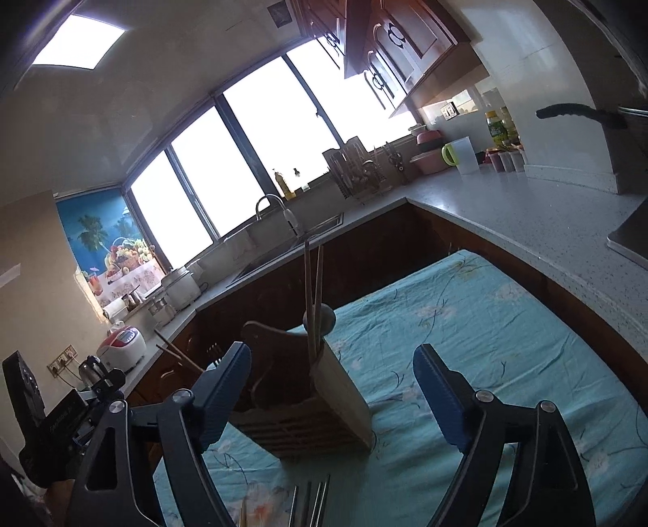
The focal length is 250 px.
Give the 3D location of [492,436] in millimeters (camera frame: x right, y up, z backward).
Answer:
(47, -45, -49)

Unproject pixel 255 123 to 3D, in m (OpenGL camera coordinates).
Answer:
(-0.591, 1.230, -1.654)

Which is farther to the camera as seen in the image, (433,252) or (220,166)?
(220,166)

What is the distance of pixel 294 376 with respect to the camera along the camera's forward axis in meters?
0.261

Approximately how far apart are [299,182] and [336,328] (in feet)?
4.760

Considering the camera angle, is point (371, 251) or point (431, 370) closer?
point (431, 370)

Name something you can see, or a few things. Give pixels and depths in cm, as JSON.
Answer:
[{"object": "dark spoon bowl", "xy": [320, 318], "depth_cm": 25.0}]

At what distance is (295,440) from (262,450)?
0.113m

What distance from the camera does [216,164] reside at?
5.876ft

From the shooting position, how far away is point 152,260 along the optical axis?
1.973 m

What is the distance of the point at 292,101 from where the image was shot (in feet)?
5.165

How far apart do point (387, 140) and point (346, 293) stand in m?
1.189

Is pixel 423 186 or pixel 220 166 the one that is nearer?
pixel 423 186

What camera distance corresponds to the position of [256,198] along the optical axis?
1.886 metres

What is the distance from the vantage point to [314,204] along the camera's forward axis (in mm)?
1682

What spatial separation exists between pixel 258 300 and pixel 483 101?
62.04 inches

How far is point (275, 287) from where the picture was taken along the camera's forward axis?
1.346m

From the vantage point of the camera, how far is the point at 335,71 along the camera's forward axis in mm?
1393
